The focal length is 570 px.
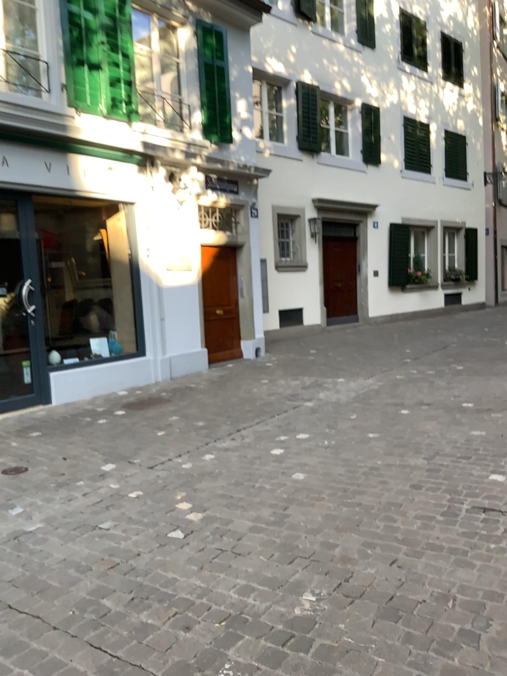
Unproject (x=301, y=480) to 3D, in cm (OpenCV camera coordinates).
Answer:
(32, 99, 373)

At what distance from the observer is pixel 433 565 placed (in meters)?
2.50

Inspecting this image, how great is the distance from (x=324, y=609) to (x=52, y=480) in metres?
2.52

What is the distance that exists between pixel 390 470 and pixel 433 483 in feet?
1.17

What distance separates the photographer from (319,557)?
2656 mm

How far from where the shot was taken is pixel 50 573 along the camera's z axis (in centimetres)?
270

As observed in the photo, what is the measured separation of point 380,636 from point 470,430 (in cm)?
277

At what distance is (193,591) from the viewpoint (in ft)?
7.99

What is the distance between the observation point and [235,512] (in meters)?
3.27

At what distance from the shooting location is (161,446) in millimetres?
4855

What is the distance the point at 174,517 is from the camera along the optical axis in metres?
3.26

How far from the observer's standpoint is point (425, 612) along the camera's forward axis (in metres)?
2.15

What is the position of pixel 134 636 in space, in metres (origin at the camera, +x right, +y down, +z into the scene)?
(-0.45, 1.17, 2.16)

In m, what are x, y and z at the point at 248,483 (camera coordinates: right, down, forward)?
(-0.03, 1.01, 3.77)

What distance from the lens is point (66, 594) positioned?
249 cm
